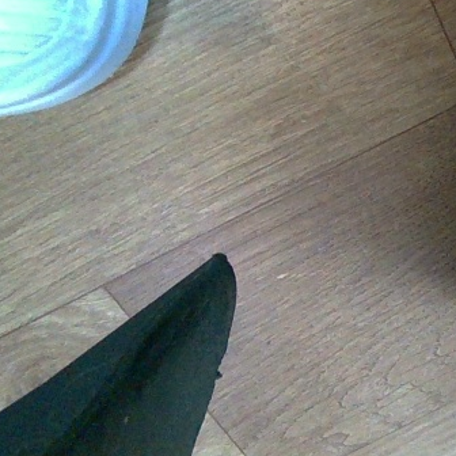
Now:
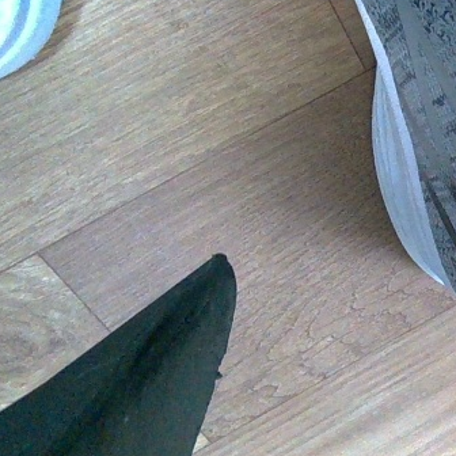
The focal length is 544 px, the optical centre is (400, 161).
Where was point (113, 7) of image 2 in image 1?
[199, 19]
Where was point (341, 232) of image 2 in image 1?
[430, 273]
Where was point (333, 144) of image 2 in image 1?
[429, 177]
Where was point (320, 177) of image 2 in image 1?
[413, 212]
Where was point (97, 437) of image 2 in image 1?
on the gripper
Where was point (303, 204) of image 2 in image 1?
[391, 241]
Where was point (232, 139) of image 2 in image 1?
[320, 168]
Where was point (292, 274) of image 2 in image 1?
[374, 317]
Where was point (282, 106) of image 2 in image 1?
[377, 134]
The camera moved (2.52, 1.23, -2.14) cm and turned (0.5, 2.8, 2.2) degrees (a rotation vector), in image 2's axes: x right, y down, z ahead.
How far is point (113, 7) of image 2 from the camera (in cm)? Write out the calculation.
In image 1: (199, 19)
Lens distortion: small
Without the rotation = (199, 19) rotated by (-0.5, -2.8, -2.2) degrees = (163, 30)
Parallax in x = 163 − 113 = 50 px
Pixels from centre = 163 − 400 = -237 px
Depth = (focal length × move right − pixels from centre × move ahead) ÷ parallax = (544 × 2.52 − (-237) × (-2.14)) ÷ 50 = (1370.88 − 507.18) ÷ 50 = 863.7 ÷ 50 = 17.3 cm
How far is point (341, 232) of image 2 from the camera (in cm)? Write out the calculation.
In image 1: (430, 273)
Lens distortion: small
Without the rotation = (430, 273) rotated by (-0.5, -2.8, -2.2) degrees = (408, 277)
Parallax in x = 408 − 341 = 67 px
Pixels from centre = 408 − 400 = 8 px
Depth = (focal length × move right − pixels from centre × move ahead) ÷ parallax = (544 × 2.52 − 8 × (-2.14)) ÷ 67 = (1370.88 − (-17.12)) ÷ 67 = 1388 ÷ 67 = 20.7 cm
